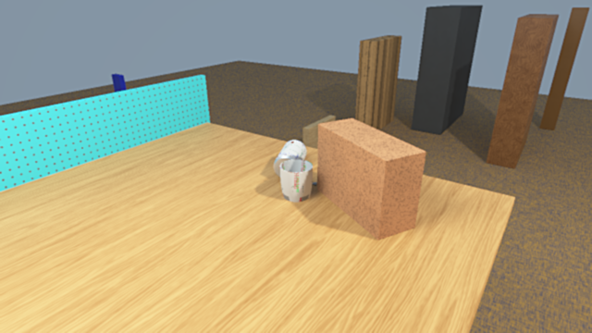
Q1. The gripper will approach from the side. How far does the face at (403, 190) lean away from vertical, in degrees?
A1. 0

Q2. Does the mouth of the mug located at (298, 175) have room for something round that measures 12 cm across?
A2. no

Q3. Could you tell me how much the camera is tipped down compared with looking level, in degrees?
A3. 24

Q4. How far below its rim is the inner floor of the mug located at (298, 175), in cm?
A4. 7

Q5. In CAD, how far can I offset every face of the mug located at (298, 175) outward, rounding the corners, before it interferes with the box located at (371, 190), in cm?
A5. 2

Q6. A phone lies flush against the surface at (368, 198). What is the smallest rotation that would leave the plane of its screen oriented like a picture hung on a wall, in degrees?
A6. 0

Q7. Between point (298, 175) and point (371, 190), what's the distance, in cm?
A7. 18

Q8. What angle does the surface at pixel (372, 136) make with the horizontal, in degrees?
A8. 0

